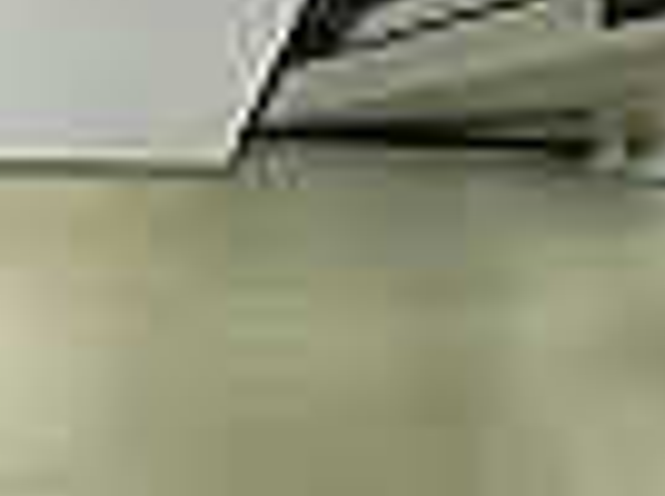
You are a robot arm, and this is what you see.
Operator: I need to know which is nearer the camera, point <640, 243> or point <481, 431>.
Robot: point <481, 431>
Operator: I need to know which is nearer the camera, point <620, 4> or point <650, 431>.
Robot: point <620, 4>
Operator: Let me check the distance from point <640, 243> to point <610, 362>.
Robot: 26.4 centimetres
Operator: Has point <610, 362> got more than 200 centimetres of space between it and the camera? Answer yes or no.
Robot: no
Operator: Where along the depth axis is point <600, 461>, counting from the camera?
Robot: 111.4 centimetres
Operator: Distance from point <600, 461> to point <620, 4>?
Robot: 71.6 centimetres
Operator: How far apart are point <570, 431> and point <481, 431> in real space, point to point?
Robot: 13.7 centimetres
